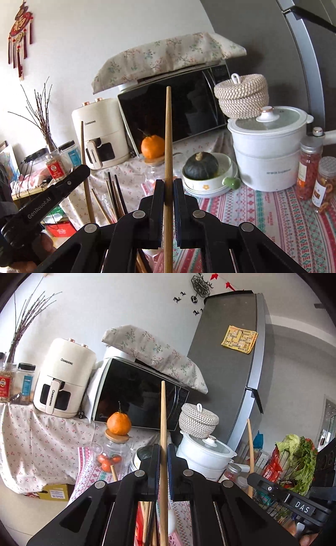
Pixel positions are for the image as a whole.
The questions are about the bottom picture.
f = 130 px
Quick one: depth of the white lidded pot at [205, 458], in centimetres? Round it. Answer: The distance from the camera to the white lidded pot at [205, 458] is 41 cm.
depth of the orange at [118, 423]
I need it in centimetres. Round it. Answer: The distance between the lens and the orange at [118, 423] is 38 cm.
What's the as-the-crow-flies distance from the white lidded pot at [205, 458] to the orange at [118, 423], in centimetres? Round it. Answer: A string stretched from the white lidded pot at [205, 458] to the orange at [118, 423] would measure 31 cm.
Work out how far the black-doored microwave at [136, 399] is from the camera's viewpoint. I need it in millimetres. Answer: The black-doored microwave at [136, 399] has a depth from the camera of 531 mm.
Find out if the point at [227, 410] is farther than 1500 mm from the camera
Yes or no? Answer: No.
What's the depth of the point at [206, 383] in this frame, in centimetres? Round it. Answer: The depth of the point at [206, 383] is 84 cm.
